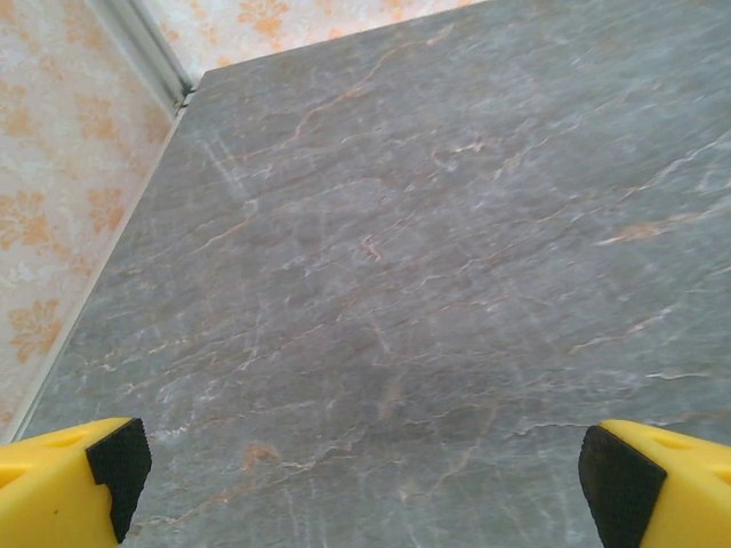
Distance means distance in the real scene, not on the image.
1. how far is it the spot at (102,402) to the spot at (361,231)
20.0 cm
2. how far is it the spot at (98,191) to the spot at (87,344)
20.7 cm
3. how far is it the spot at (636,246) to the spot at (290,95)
33.6 cm
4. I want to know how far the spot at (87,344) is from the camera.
31.9 cm
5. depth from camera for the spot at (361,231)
30.6 cm
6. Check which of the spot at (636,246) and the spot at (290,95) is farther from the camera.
the spot at (290,95)
